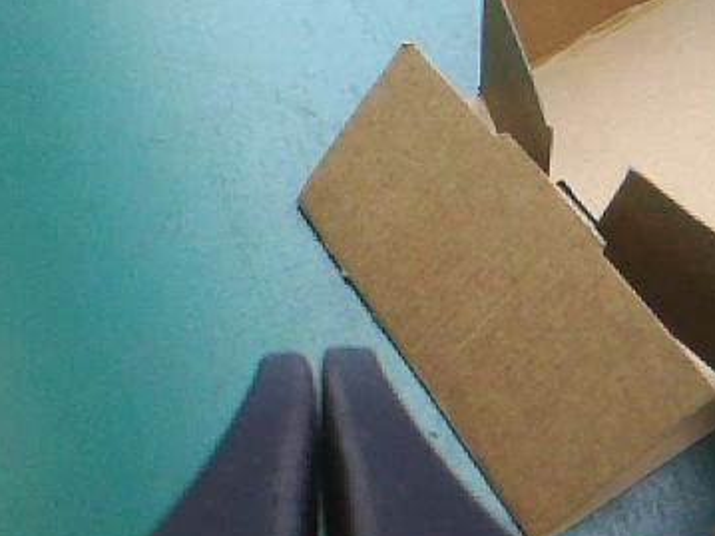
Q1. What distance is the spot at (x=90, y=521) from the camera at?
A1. 40.2 centimeters

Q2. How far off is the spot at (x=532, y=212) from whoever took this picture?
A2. 34.9 centimeters

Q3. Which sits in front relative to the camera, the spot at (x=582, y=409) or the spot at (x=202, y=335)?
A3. the spot at (x=582, y=409)

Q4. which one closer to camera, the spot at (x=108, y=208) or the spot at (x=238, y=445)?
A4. the spot at (x=238, y=445)

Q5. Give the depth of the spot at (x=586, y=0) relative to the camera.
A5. 44.9 centimeters

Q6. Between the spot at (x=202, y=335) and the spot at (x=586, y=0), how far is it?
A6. 23.1 centimeters

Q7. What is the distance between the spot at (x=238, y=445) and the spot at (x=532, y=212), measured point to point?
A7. 26.8 centimeters

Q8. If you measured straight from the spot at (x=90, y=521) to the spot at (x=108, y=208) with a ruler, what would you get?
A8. 14.2 centimeters

